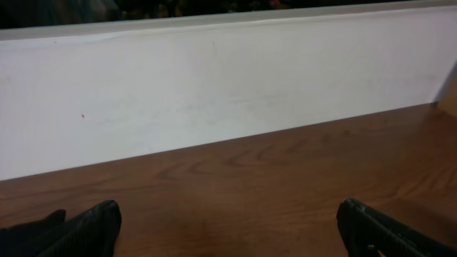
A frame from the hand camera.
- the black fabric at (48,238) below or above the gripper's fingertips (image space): Below
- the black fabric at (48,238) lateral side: Left
